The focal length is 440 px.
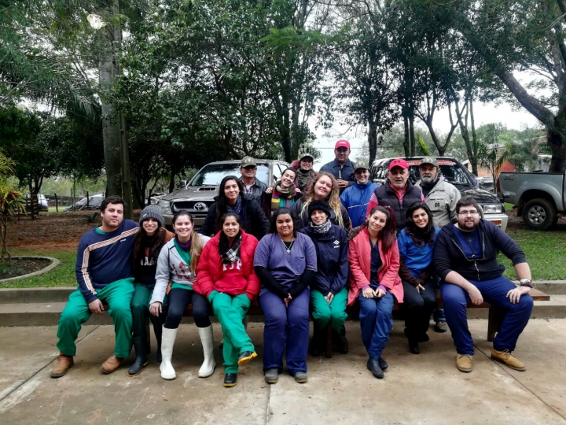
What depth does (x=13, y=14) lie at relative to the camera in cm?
703

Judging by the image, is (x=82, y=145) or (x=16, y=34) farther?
(x=82, y=145)

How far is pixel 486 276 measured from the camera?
4.24 m

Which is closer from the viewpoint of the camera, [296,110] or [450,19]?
[450,19]

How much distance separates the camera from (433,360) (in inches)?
164

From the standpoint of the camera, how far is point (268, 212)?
541 centimetres

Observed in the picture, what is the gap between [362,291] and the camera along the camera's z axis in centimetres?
417

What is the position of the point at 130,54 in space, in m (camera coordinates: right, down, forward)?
(-3.94, -4.08, 11.50)

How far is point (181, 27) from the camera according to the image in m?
11.2

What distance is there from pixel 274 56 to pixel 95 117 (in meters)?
5.63

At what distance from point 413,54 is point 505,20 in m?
2.29

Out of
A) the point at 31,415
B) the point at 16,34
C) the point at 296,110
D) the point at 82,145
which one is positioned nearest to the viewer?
the point at 31,415

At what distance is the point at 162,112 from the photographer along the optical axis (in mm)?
11817

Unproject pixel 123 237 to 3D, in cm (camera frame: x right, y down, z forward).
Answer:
(-156, 24, 435)

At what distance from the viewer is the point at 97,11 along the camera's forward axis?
11.7 meters

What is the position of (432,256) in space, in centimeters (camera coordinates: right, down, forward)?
(150, 44, 444)

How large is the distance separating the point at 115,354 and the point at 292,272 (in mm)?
1754

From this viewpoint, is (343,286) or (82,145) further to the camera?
(82,145)

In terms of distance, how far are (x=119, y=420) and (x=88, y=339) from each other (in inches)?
75.7

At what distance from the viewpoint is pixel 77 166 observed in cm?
2115

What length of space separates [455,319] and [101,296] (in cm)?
329

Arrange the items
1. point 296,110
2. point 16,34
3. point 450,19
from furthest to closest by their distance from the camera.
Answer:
point 296,110, point 450,19, point 16,34

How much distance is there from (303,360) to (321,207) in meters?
1.41
